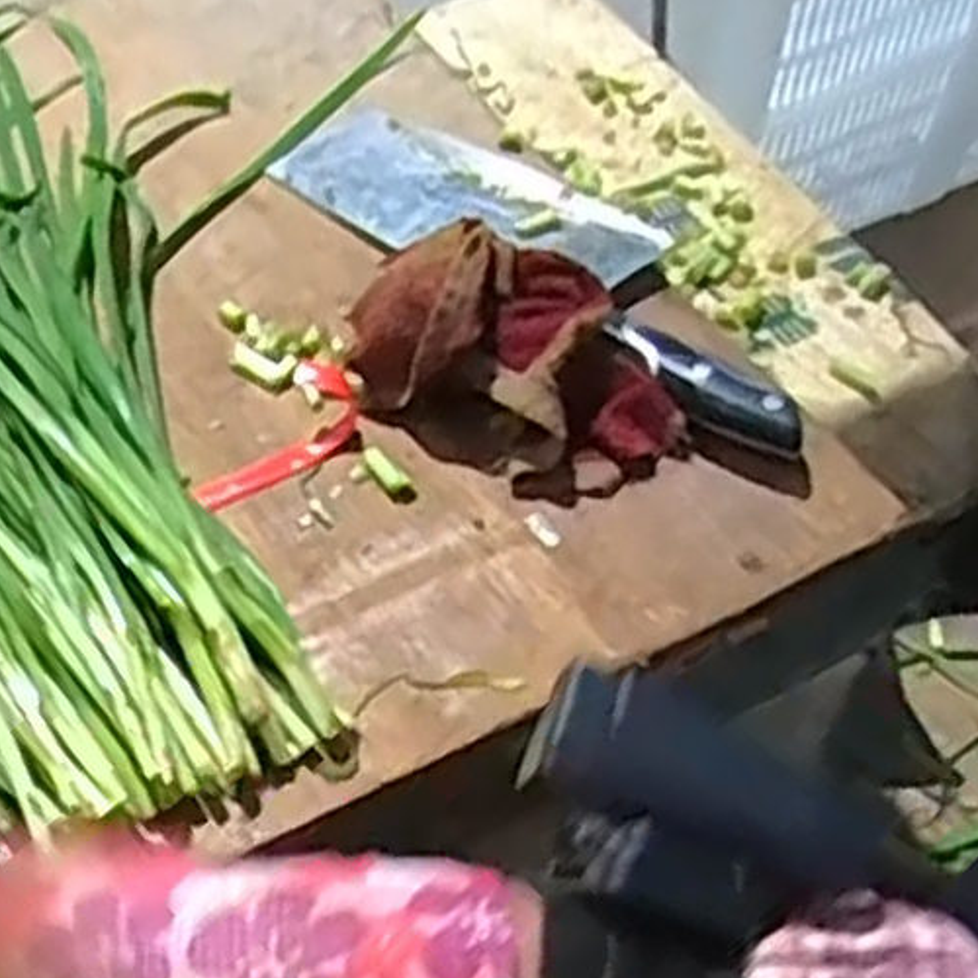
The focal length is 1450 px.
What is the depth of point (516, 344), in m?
0.526
